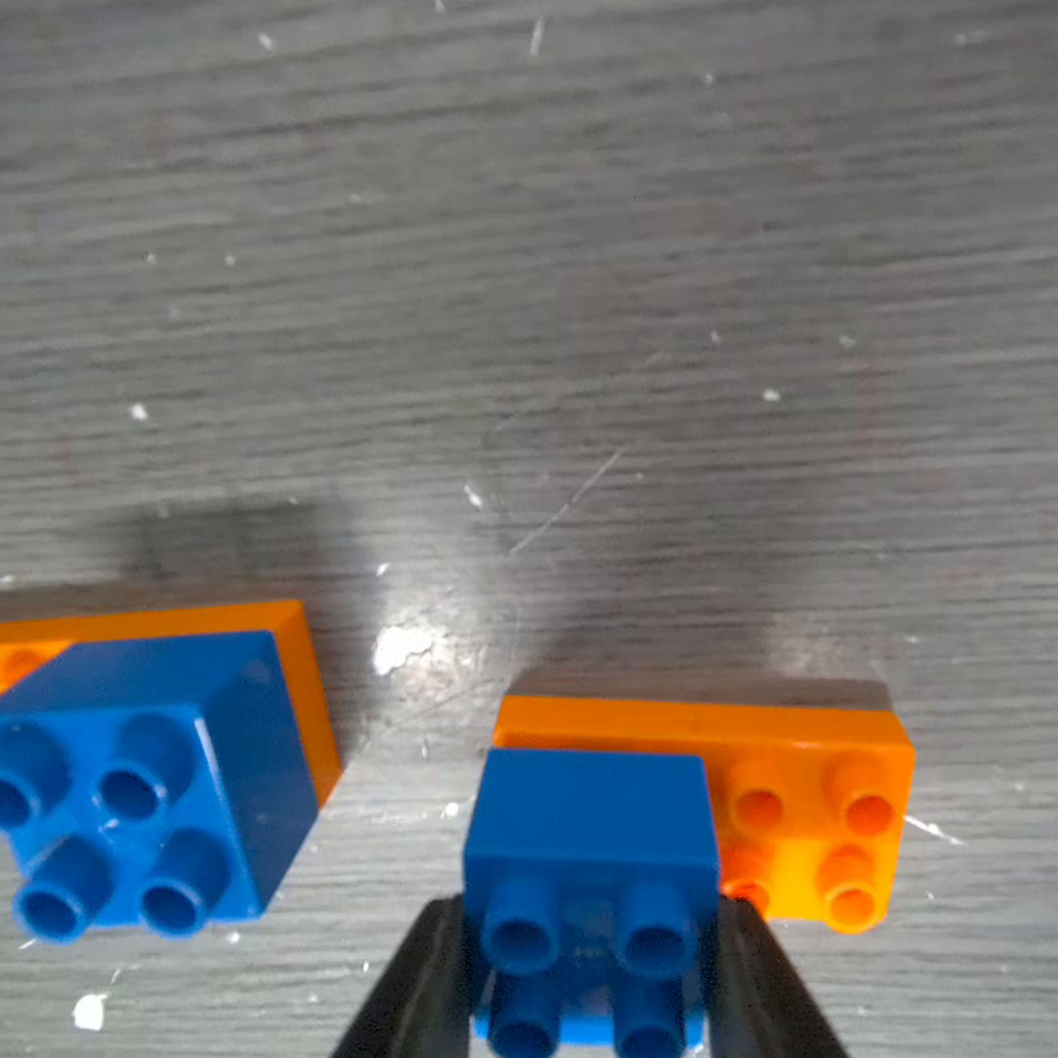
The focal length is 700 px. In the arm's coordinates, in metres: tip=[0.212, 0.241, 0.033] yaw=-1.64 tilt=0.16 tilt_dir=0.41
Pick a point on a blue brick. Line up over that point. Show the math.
Blue brick: at (143, 785)
Going straight down, the gripper lands at: (617, 930)
Offset right in the image ≈ -0.059 m
Offset up in the image ≈ 0.023 m
Image right, in the arm's axes = (cos(yaw), sin(yaw)) = (cos(-1.64), sin(-1.64)) = (-0.069, -0.998)
Image up, in the arm's axes = (-sin(yaw), cos(yaw)) = (0.998, -0.069)
Move = offset right × image right + offset up × image up = -0.059 × (-0.069, -0.998) + 0.023 × (0.998, -0.069) = (0.027, 0.057) m
Target = tip + move = (0.212, 0.241) + (0.027, 0.057) = (0.239, 0.298) m
Distance to move = √(0.027² + 0.057²) = 0.063 m
Already lined up (within 0.02 m)? 0.063 ≥ 0.02, so no
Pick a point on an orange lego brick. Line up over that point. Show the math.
Orange lego brick: at (809, 772)
Going straight down, the gripper lands at: (617, 930)
Offset right in the image ≈ 0.027 m
Offset up in the image ≈ 0.016 m
Image right, in the arm's axes = (cos(yaw), sin(yaw)) = (cos(-1.64), sin(-1.64)) = (-0.069, -0.998)
Image up, in the arm's axes = (-sin(yaw), cos(yaw)) = (0.998, -0.069)
Move = offset right × image right + offset up × image up = 0.027 × (-0.069, -0.998) + 0.016 × (0.998, -0.069) = (0.014, -0.028) m
Target = tip + move = (0.212, 0.241) + (0.014, -0.028) = (0.226, 0.213) m
Distance to move = √(0.014² + (-0.028)²) = 0.031 m
Already lined up (within 0.02 m)? 0.031 ≥ 0.02, so no
